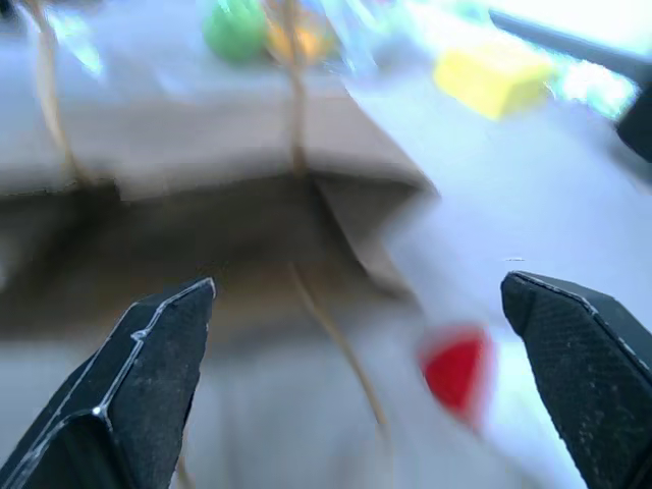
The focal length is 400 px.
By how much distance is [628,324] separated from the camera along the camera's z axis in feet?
0.220

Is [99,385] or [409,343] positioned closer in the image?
[99,385]

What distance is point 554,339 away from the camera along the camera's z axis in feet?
0.266

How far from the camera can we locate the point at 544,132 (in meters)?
0.397

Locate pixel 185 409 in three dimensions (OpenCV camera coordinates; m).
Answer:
(-0.028, 0.033, 0.082)

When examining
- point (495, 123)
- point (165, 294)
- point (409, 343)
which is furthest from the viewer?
point (495, 123)

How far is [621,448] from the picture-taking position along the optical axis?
62mm

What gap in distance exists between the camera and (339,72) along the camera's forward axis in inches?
16.68

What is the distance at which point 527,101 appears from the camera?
0.430 metres

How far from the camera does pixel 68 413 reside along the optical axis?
56 mm

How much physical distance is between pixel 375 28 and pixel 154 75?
229 mm

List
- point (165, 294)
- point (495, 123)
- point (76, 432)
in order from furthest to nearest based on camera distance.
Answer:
1. point (495, 123)
2. point (165, 294)
3. point (76, 432)

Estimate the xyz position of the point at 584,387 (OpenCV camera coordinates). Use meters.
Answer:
(0.047, 0.026, 0.071)

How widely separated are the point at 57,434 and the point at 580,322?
86 mm

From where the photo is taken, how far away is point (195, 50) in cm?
42.6

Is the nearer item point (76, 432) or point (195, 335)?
point (76, 432)

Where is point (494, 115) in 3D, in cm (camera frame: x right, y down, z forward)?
(17.7, -13.2, 40.8)

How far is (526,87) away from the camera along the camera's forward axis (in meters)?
0.420

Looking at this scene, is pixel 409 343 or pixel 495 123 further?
pixel 495 123

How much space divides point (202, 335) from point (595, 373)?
0.260 feet

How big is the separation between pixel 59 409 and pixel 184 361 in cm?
2.7

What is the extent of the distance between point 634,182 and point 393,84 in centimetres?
24.4
